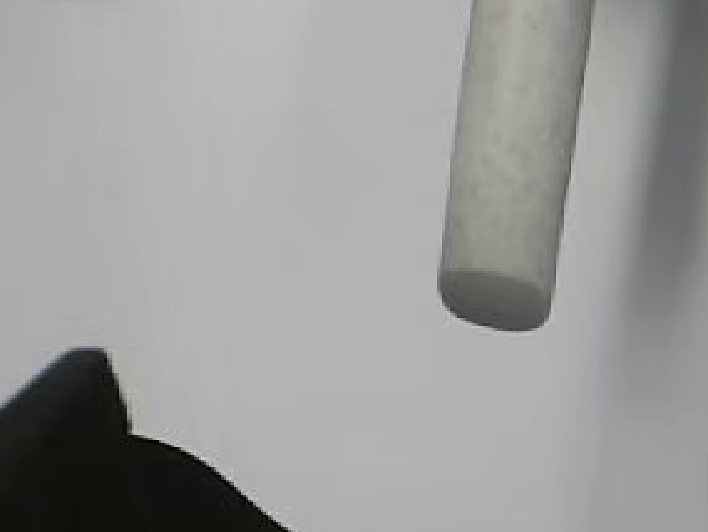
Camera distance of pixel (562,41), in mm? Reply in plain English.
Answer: The camera is separated from pixel (562,41) by 182 mm.
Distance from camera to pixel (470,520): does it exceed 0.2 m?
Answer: Yes.
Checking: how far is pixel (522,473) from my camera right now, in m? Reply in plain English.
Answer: Pixel (522,473) is at a depth of 0.36 m.
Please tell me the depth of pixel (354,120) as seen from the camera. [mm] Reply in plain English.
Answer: Along the camera's viewing axis, pixel (354,120) is 337 mm out.
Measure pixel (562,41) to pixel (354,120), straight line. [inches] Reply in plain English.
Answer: As the crow flies, pixel (562,41) to pixel (354,120) is 6 in.
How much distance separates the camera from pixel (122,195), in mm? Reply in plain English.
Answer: Pixel (122,195) sits 354 mm from the camera.
